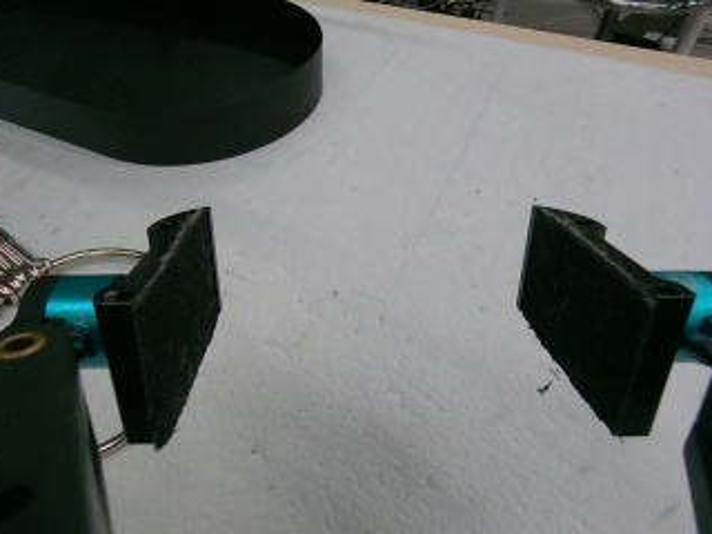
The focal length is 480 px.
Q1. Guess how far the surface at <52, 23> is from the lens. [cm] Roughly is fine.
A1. roughly 35 cm

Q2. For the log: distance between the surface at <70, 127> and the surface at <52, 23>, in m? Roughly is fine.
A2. roughly 0.18 m

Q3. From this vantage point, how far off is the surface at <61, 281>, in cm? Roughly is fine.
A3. roughly 9 cm

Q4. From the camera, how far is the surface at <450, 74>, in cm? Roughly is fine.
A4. roughly 31 cm

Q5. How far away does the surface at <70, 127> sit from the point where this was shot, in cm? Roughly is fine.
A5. roughly 24 cm

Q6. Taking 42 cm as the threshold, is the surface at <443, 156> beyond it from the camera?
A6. nope

